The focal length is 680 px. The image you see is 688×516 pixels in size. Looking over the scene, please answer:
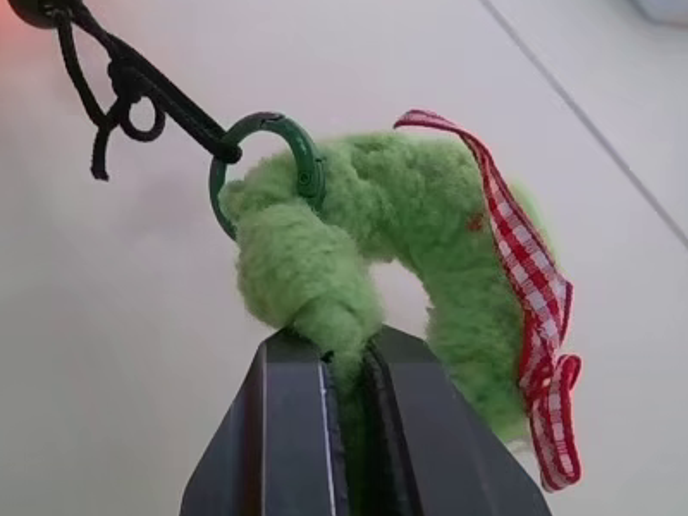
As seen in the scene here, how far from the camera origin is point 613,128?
300 millimetres

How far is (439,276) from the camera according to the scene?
0.118 meters

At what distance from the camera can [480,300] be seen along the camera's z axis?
0.113 m

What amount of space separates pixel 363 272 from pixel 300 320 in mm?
18

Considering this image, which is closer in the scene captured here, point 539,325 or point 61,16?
point 539,325

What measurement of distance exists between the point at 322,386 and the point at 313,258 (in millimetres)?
25

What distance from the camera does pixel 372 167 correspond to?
120 mm

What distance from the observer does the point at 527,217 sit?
0.372 ft

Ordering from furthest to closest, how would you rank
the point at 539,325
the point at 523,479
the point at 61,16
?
the point at 61,16 → the point at 539,325 → the point at 523,479

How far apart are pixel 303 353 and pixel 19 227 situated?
0.283 ft

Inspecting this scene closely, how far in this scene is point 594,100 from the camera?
1.002 ft

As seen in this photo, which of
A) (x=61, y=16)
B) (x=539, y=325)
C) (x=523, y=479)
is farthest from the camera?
(x=61, y=16)

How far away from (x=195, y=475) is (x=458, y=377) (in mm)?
52

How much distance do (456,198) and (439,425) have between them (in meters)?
0.056

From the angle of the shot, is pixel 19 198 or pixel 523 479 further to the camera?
pixel 19 198

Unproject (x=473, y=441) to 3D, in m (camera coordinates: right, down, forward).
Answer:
(0.013, 0.018, 0.069)

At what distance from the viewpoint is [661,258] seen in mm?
257

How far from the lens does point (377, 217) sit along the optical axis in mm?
118

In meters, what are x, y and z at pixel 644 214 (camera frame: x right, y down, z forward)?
(0.111, -0.016, 0.269)

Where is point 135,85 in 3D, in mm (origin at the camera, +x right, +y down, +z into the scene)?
(-43, -35, 137)

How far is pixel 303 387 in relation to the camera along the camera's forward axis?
0.075m
